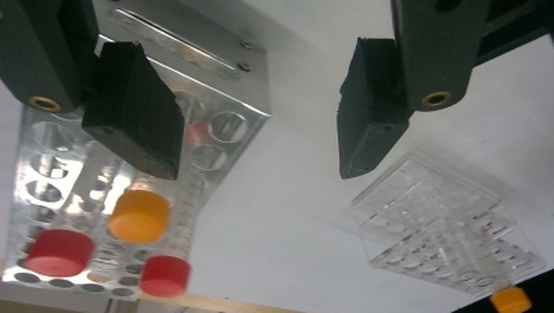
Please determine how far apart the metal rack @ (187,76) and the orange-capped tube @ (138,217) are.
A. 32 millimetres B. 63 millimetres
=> B.
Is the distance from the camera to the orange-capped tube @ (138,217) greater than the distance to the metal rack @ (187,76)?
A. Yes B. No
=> B.
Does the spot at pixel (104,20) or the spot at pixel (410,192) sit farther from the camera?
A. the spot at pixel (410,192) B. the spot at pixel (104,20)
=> A.
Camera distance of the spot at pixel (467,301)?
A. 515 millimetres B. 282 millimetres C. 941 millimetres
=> A.
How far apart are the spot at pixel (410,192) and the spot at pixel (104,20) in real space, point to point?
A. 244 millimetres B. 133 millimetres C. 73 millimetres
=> A.
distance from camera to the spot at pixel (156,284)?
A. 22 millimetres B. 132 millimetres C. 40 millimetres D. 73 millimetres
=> B.
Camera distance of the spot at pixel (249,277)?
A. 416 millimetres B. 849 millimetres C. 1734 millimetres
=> A.
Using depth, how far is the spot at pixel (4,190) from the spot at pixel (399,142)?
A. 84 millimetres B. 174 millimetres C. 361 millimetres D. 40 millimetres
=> C.
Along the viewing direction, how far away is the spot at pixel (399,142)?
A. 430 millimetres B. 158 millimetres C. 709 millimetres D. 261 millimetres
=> D.
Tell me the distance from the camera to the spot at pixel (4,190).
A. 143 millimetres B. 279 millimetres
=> B.
